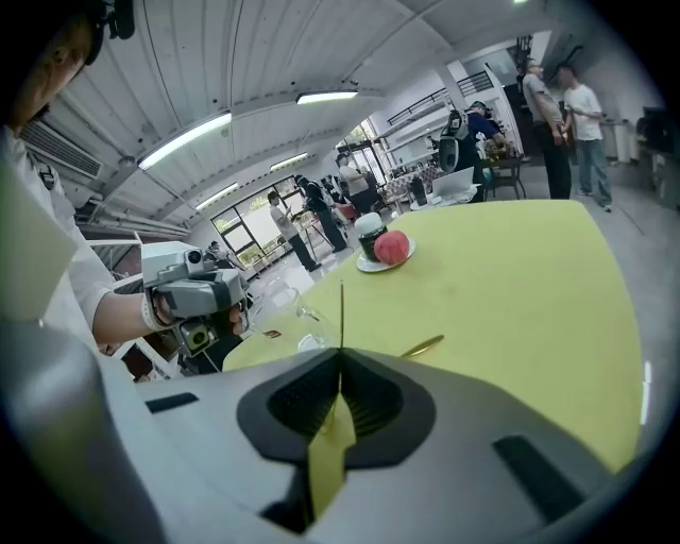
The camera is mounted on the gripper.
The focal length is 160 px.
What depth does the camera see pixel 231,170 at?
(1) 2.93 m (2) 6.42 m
(1) 2.93 m

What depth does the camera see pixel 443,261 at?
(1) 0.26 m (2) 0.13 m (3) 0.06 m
(1) 0.26 m

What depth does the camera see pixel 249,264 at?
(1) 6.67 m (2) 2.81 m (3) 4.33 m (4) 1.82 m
(3) 4.33 m

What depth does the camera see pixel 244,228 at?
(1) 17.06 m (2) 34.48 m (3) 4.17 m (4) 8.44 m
(3) 4.17 m

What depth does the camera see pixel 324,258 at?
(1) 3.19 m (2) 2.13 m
(1) 3.19 m

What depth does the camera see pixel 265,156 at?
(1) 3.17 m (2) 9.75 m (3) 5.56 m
(1) 3.17 m

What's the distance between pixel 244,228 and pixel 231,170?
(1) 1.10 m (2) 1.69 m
(2) 1.69 m

